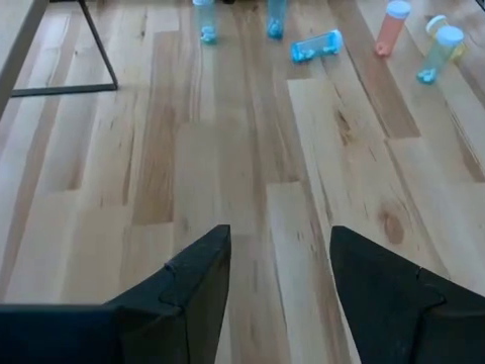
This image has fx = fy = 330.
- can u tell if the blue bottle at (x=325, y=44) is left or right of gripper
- Right.
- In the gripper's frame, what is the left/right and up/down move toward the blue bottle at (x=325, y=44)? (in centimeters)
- Right by 7.6 cm, up by 8.1 cm.
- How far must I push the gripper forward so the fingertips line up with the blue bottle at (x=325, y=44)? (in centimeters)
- Approx. 35.2 cm.
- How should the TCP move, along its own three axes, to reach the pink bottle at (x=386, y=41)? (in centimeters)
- Right by 15.0 cm, up by 8.4 cm, forward by 34.5 cm.
